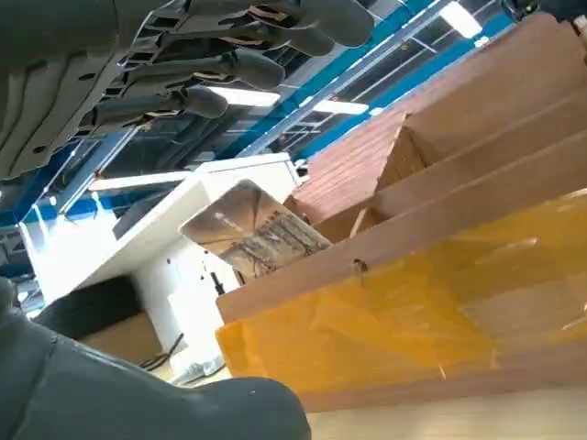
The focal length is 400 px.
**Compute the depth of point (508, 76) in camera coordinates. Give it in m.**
About 0.229 m from the camera.

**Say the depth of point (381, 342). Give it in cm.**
About 15.8 cm from the camera.

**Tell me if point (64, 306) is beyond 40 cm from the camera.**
Yes.

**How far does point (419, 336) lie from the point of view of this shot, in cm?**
Maybe 14.8 cm.

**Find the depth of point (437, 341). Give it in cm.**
About 14.5 cm.

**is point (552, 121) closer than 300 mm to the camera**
Yes.

